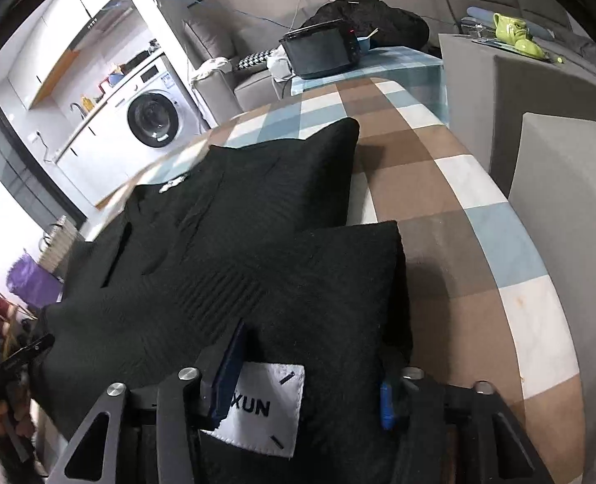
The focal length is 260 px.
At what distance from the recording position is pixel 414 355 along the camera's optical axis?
0.108 m

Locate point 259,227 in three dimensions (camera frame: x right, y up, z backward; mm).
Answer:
(-29, 11, -192)

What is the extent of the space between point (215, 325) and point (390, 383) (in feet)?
0.303

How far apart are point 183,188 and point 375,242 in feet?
0.927

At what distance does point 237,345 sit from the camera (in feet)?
0.317

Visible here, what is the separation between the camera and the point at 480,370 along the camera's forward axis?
3.48 inches

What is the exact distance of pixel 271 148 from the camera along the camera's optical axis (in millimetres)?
276

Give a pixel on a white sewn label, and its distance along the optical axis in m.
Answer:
(262,408), 0.087 m

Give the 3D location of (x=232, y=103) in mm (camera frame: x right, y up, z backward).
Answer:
(-436, 930, -1485)

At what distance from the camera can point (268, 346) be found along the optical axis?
0.347 ft

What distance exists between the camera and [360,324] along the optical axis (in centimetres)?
9.7

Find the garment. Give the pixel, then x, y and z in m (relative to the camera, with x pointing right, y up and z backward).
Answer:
(225, 234), at (-0.060, 0.007, -0.207)

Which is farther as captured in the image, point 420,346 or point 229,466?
point 420,346

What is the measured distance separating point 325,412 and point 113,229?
0.407 meters

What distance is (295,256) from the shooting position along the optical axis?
13.1cm

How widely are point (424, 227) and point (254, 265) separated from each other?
0.111 m

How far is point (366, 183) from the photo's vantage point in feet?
0.662

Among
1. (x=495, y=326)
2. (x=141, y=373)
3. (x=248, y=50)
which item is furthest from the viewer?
(x=248, y=50)

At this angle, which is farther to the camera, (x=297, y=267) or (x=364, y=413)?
(x=297, y=267)
